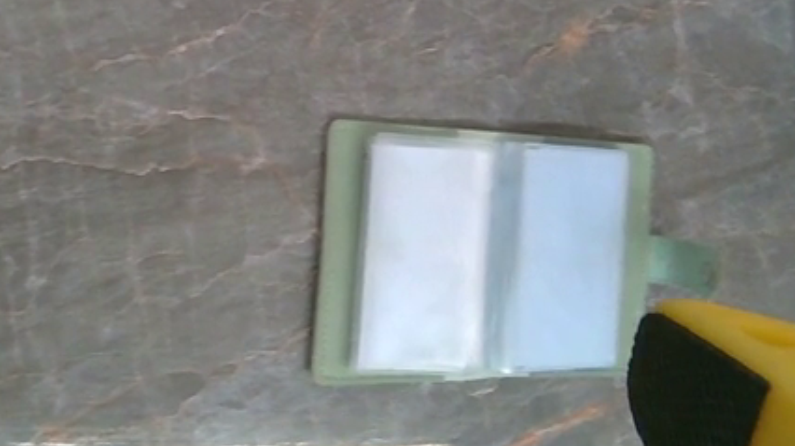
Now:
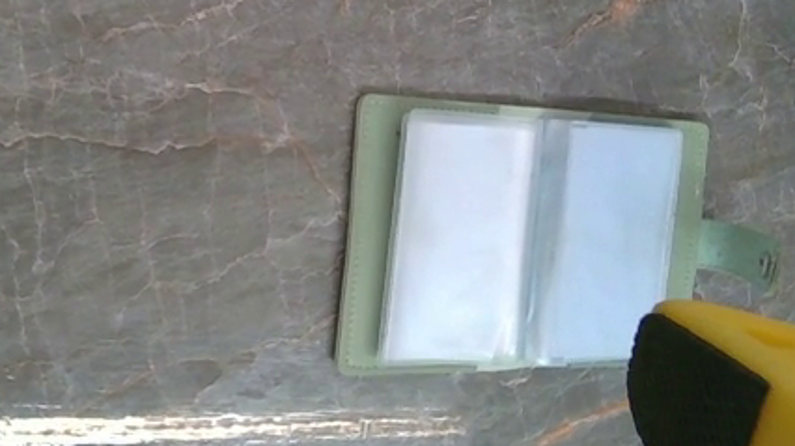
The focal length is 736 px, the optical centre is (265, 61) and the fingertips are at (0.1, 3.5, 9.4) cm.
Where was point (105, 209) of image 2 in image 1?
[94, 228]
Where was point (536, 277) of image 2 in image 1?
[498, 290]
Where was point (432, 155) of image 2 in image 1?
[396, 176]
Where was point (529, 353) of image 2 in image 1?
[493, 364]
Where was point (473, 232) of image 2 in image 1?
[437, 248]
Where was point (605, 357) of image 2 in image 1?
[567, 367]
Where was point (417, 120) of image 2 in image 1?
[381, 143]
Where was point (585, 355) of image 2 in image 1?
[546, 365]
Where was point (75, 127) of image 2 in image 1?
[67, 151]
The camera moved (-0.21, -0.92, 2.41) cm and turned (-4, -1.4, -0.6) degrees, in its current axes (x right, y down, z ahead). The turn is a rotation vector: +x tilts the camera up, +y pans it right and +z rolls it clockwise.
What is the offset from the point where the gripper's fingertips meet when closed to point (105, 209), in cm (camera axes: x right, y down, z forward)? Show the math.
In image 1: (94, 228)
Lens distortion: small
With the camera's turn undone = (94, 228) rotated by (4, 1.4, 0.6) degrees = (114, 172)
Shift in y = 172 - 209 = -37 px
Pixels from centre = 172 - 61 = 111 px
Depth = (focal length × move down - pixels from centre × move ahead) / shift = (736 × (-0.92) - 111 × 2.41) / (-37) = (-677.12 - 267.51) / (-37) = -944.63 / (-37) = 25.5 cm
Right of the camera = (x - centre x) × depth / focal length = (105 - 265) × 25.5 / 736 = -5.5 cm
Down from the camera = (y - centre y) × depth / focal length = (209 - 61) × 25.5 / 736 = 5.1 cm
From the fingertips = (right, down, depth) - fingertips = (-5.5, 5.1, 25.5) - (0.1, 3.5, 9.4) = (-5.6, 1.6, 16.1) cm
If I closed now, would that point be between the fingertips? no
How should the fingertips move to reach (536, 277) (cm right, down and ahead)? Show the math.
In image 1: (498, 290)
Lens distortion: small
With the camera's turn undone = (498, 290) rotated by (4, 1.4, 0.6) degrees = (511, 239)
Shift in y = 239 - 277 = -38 px
Pixels from centre = 239 - 61 = 178 px
Depth = (focal length × move down - pixels from centre × move ahead) / shift = (736 × (-0.92) - 178 × 2.41) / (-38) = (-677.12 - 428.98) / (-38) = -1106.1 / (-38) = 29.1 cm
Right of the camera = (x - centre x) × depth / focal length = (536 - 265) × 29.1 / 736 = 10.7 cm
Down from the camera = (y - centre y) × depth / focal length = (277 - 61) × 29.1 / 736 = 8.5 cm
From the fingertips = (right, down, depth) - fingertips = (10.7, 8.5, 29.1) - (0.1, 3.5, 9.4) = (10.6, 5.0, 19.7) cm
If I closed now, would that point be between the fingertips? no
